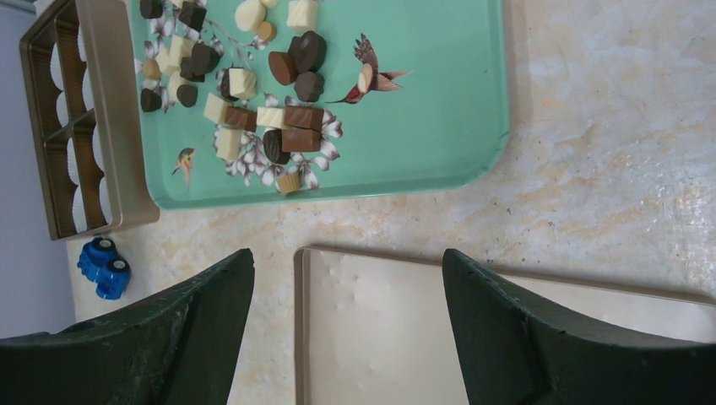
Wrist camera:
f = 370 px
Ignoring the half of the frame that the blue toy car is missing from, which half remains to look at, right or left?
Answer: Left
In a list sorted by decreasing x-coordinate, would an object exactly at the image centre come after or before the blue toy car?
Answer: Before
